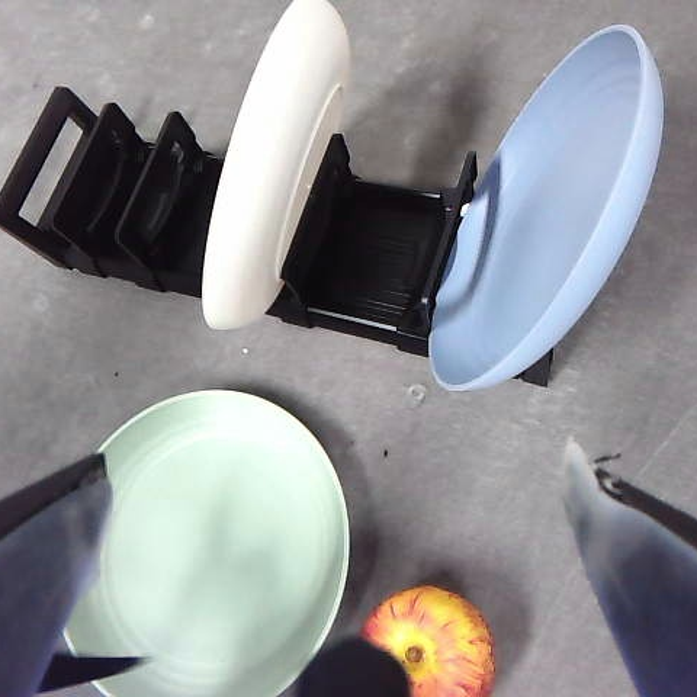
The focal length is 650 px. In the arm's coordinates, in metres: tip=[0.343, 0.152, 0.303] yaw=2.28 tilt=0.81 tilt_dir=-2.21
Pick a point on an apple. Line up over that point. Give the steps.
Apple: pixel (424, 625)
Where the gripper would land: (450, 580)
Offset right in the picture ≈ -0.009 m
Offset up in the picture ≈ -0.025 m
Picture right, in the arm's axes = (cos(yaw), sin(yaw)) = (cos(2.28), sin(2.28)) = (-0.651, 0.759)
Picture up, in the arm's axes = (-sin(yaw), cos(yaw)) = (-0.759, -0.651)
Move = offset right × picture right + offset up × picture up = -0.009 × (-0.651, 0.759) + (-0.025) × (-0.759, -0.651) = (0.025, 0.009) m
New position = tip + move = (0.343, 0.152) + (0.025, 0.009) = (0.368, 0.161) m
Length of the move = √(0.025² + 0.009²) = 0.027 m
Lined up before moving (within 0.02 m)? 0.027 ≥ 0.02, so no
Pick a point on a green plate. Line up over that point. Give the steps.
Green plate: pixel (221, 581)
Where the gripper would land: (450, 580)
Offset right in the picture ≈ -0.143 m
Offset up in the picture ≈ 0.000 m
Picture right, in the arm's axes = (cos(yaw), sin(yaw)) = (cos(2.28), sin(2.28)) = (-0.651, 0.759)
Picture up, in the arm's axes = (-sin(yaw), cos(yaw)) = (-0.759, -0.651)
Move = offset right × picture right + offset up × picture up = -0.143 × (-0.651, 0.759) + 0.000 × (-0.759, -0.651) = (0.093, -0.109) m
New position = tip + move = (0.343, 0.152) + (0.093, -0.109) = (0.436, 0.043) m
Length of the move = √(0.093² + (-0.109)²) = 0.143 m
Lined up before moving (within 0.02 m)? 0.143 ≥ 0.02, so no
